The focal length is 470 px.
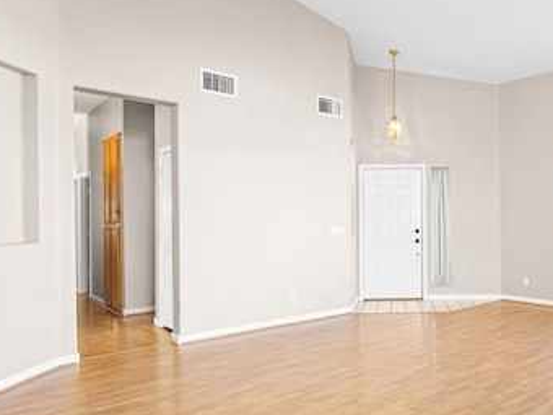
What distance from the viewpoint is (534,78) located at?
6897 mm

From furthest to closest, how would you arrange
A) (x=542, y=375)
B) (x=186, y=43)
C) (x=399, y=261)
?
(x=399, y=261), (x=186, y=43), (x=542, y=375)

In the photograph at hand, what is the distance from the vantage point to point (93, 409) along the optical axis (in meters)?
3.38

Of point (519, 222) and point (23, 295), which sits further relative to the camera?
point (519, 222)

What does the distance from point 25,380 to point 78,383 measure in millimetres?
436

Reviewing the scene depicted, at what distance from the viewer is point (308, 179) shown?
601 cm

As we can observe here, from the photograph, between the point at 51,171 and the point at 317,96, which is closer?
the point at 51,171

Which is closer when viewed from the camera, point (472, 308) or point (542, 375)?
point (542, 375)

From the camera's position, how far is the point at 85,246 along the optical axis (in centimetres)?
919

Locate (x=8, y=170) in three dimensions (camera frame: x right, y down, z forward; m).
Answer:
(-2.11, -0.29, 4.18)

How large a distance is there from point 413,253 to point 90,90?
16.3ft

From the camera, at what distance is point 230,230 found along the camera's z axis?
17.5 feet

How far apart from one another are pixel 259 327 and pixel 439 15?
4.29 meters

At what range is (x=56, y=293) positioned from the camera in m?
4.41

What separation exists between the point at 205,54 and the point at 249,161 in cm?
123

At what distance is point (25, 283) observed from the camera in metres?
4.13

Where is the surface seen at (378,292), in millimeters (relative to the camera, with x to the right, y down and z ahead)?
(1648, 1350, 7270)

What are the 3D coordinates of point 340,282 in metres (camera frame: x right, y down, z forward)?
(0.90, 1.02, 6.26)

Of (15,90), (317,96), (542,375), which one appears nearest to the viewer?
(542,375)

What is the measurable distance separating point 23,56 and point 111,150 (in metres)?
3.32

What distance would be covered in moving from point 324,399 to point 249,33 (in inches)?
163

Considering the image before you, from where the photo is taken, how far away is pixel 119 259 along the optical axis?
7.01 m

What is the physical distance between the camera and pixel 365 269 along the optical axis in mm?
7317
